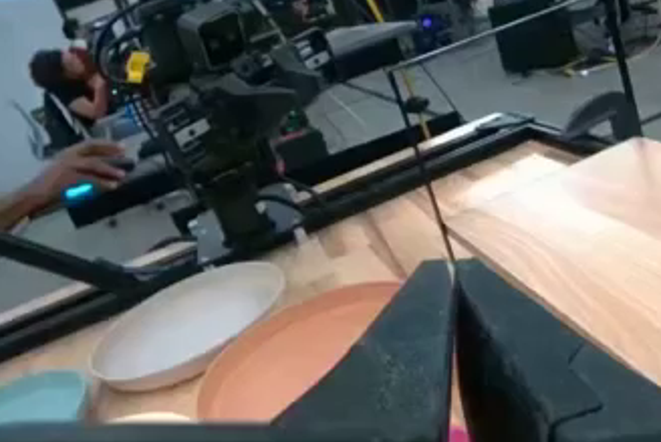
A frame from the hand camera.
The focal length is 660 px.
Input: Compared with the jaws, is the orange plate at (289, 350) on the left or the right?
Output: Left.
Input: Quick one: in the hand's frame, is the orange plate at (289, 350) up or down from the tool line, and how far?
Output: 256 mm down.
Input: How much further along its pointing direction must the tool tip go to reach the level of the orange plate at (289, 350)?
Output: 335 mm.
